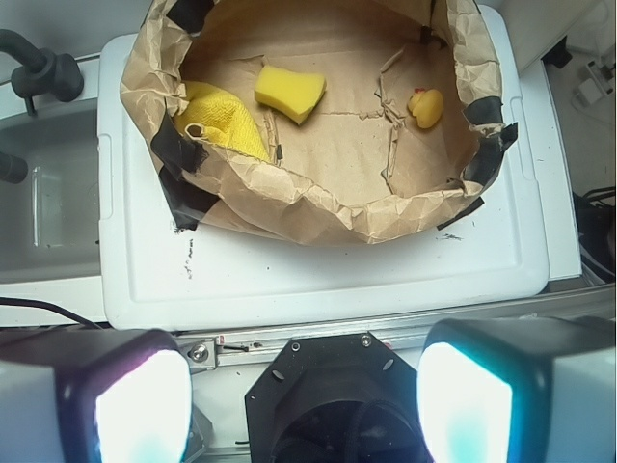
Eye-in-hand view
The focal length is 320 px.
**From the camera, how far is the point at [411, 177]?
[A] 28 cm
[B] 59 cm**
[A] 28 cm

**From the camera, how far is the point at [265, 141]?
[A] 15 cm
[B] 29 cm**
[B] 29 cm

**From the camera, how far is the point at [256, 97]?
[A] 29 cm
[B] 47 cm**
[A] 29 cm

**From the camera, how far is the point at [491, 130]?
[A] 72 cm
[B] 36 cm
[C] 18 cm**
[C] 18 cm

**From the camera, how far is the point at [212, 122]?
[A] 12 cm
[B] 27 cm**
[B] 27 cm

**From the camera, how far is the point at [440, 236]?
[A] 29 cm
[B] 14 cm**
[A] 29 cm

